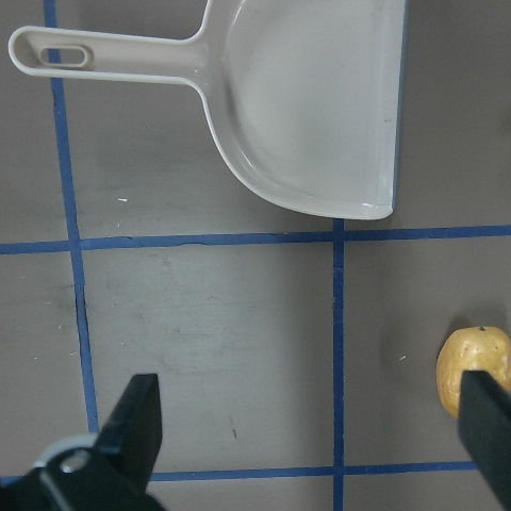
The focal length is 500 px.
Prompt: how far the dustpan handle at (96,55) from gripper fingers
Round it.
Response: About 0.29m from the dustpan handle at (96,55).

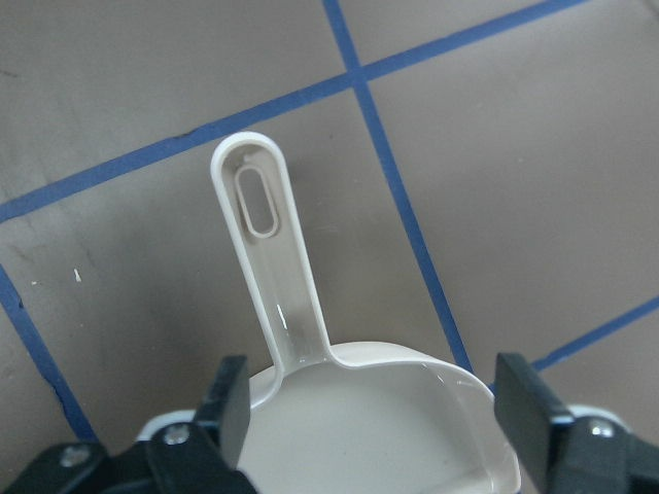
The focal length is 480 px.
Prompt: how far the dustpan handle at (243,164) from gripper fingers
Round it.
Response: About 0.17m from the dustpan handle at (243,164).

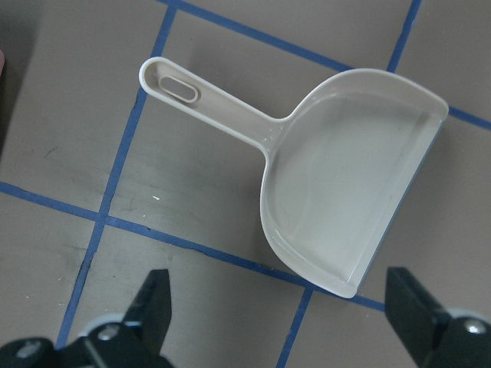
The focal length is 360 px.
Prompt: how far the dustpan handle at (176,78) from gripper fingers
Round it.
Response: About 0.20m from the dustpan handle at (176,78).

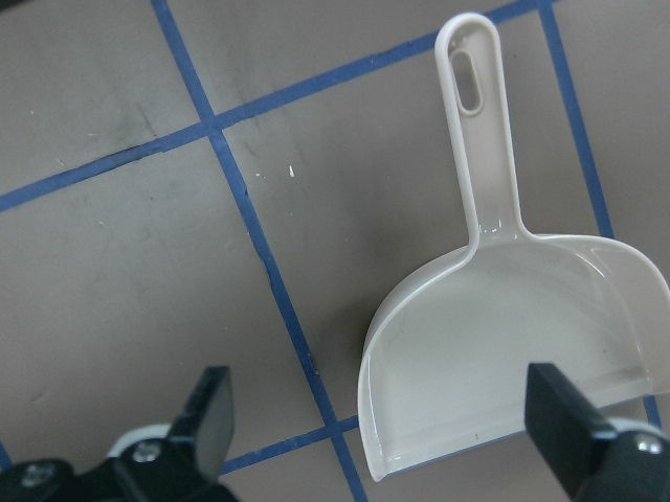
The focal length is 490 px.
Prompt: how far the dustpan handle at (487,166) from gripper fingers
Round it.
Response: About 0.16m from the dustpan handle at (487,166).

